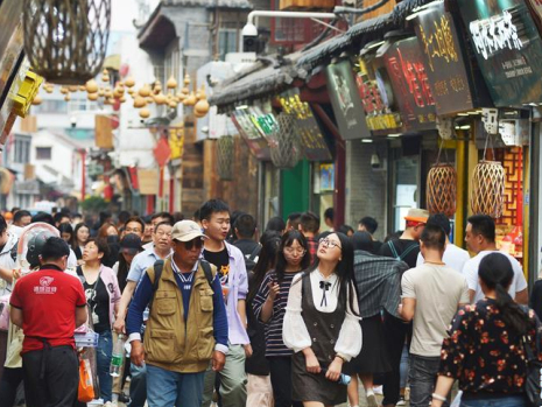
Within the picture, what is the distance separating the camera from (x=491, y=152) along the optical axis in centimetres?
1762

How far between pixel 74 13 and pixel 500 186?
9687mm

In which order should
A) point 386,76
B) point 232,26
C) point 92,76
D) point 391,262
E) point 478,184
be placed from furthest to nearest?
point 232,26 → point 386,76 → point 478,184 → point 391,262 → point 92,76

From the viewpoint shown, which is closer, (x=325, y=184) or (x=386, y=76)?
(x=386, y=76)

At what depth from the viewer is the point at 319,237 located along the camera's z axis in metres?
10.6

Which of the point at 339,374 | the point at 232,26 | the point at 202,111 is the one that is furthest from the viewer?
the point at 232,26

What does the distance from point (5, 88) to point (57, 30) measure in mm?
4473

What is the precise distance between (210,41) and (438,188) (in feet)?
84.7

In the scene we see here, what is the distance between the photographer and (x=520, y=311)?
7.65 m

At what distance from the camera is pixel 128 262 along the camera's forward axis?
14.2 metres

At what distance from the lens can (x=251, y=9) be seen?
40.0 meters

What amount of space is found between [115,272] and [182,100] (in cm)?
1198

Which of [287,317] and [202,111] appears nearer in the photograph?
[287,317]

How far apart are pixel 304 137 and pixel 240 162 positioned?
27.7 feet

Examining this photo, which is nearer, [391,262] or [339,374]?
[339,374]

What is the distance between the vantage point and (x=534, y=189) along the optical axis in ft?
53.8

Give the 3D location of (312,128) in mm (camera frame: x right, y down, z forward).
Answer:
(771, -1372, 25850)

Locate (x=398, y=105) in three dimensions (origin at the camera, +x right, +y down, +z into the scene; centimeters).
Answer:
(182, -140, 2008)

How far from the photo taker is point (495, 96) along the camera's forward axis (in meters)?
16.1

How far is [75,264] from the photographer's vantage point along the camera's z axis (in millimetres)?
12335

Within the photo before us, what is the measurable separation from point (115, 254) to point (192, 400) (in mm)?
6614

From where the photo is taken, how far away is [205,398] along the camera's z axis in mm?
11165

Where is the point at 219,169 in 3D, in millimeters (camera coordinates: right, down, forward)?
(-1246, -821, 34204)
